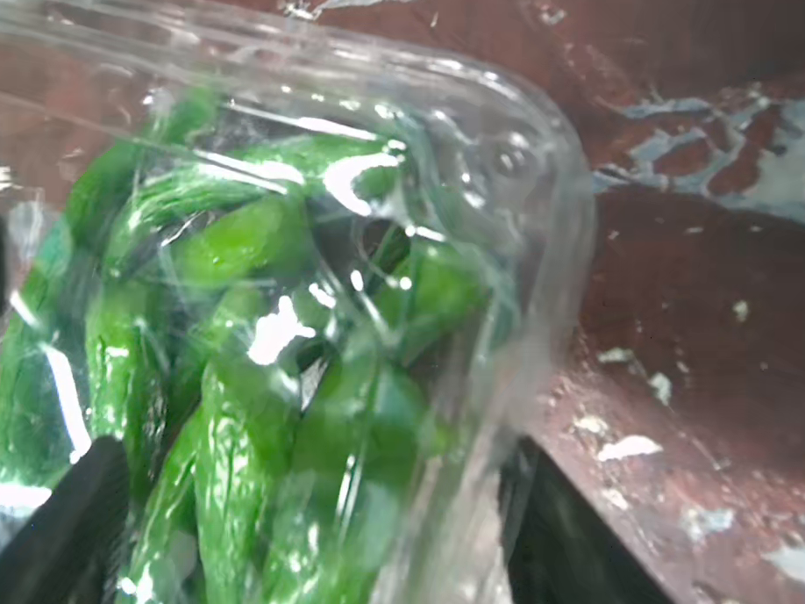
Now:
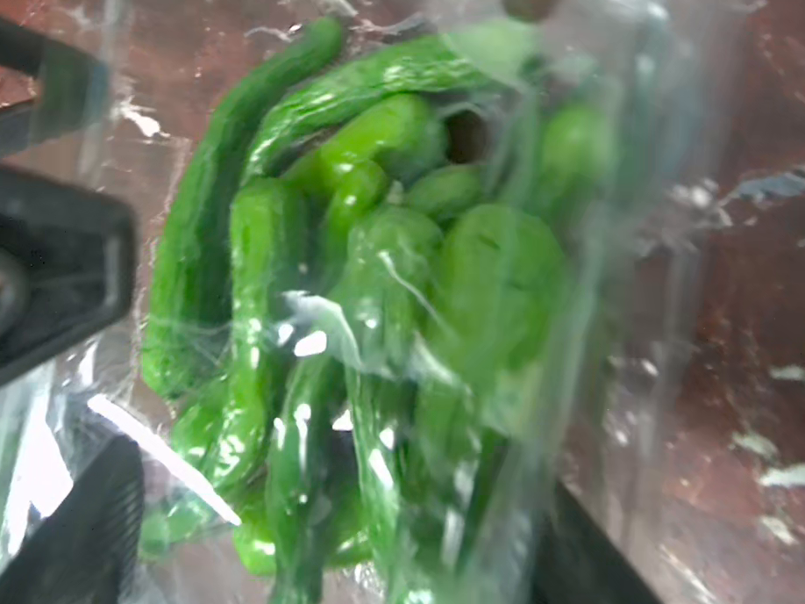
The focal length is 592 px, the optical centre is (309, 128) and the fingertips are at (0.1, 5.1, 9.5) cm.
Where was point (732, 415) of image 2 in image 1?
[571, 402]
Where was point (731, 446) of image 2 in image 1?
[572, 429]
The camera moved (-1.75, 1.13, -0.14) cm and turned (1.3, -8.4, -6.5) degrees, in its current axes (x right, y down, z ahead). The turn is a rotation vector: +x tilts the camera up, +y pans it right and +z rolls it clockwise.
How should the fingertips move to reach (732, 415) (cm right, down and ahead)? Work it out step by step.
Match in image 1: (571, 402)
Lens distortion: small
Without the rotation = (571, 402) rotated by (-1.3, 8.4, 6.5) degrees = (649, 476)
Shift in x = 649 - 732 = -83 px
Pixels from centre = 649 - 309 = 340 px
Depth = (focal length × move right - pixels from centre × move ahead) / shift = (592 × (-1.75) - 340 × (-0.14)) / (-83) = (-1036 - (-47.6)) / (-83) = -988.4 / (-83) = 11.9 cm
Right of the camera ≈ 8.5 cm
Down from the camera ≈ 5.4 cm
Offset = (right, down, depth) - fingertips = (8.5, 5.4, 11.9) - (0.1, 5.1, 9.5) = (8.4, 0.3, 2.4) cm
Would the fingertips close on that exact spot? no
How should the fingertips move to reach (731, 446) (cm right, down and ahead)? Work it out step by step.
Match in image 1: (572, 429)
Lens distortion: small
Without the rotation = (572, 429) rotated by (-1.3, 8.4, 6.5) degrees = (647, 506)
Shift in x = 647 - 731 = -84 px
Pixels from centre = 647 - 309 = 338 px
Depth = (focal length × move right - pixels from centre × move ahead) / shift = (592 × (-1.75) - 338 × (-0.14)) / (-84) = (-1036 - (-47.32)) / (-84) = -988.68 / (-84) = 11.8 cm
Right of the camera ≈ 8.5 cm
Down from the camera ≈ 5.9 cm
Offset = (right, down, depth) - fingertips = (8.5, 5.9, 11.8) - (0.1, 5.1, 9.5) = (8.4, 0.8, 2.3) cm
Would the fingertips close on that exact spot? no
